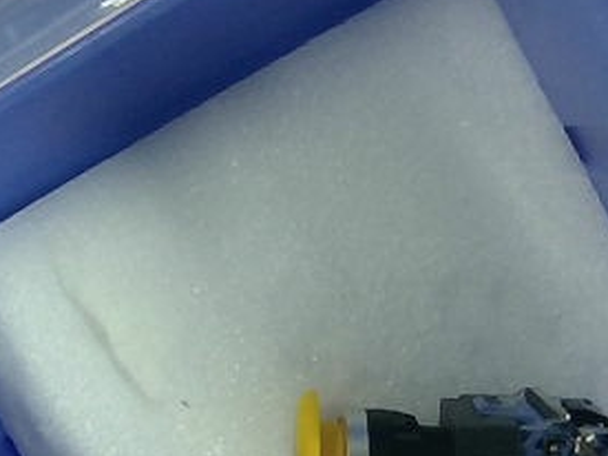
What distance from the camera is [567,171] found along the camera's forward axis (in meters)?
0.271

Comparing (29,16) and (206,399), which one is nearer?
(29,16)

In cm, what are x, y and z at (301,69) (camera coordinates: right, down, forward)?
(-0.1, -4.1, 27.1)

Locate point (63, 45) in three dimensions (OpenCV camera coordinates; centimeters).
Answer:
(-5.5, -4.1, 23.3)

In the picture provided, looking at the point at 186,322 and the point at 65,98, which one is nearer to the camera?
the point at 65,98

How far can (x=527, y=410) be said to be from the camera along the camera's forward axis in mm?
261

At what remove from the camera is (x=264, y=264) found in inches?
10.82

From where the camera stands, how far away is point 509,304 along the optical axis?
0.901 feet

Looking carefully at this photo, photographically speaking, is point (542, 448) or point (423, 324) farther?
point (423, 324)

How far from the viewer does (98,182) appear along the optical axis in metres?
0.275

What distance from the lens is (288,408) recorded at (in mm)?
278

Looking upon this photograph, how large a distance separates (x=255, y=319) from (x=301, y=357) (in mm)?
16

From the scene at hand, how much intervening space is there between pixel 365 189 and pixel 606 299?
0.227 ft

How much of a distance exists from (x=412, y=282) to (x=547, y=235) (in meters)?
0.037

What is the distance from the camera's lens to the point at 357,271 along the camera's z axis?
27.4 centimetres

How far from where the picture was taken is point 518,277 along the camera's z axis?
27.4 cm

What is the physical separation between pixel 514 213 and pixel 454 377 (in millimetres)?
46

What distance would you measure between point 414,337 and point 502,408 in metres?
0.030

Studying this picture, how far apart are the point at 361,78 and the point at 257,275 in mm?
58

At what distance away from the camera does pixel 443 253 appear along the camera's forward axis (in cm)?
27.3

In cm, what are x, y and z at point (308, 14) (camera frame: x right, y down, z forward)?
(0.1, -5.3, 26.2)
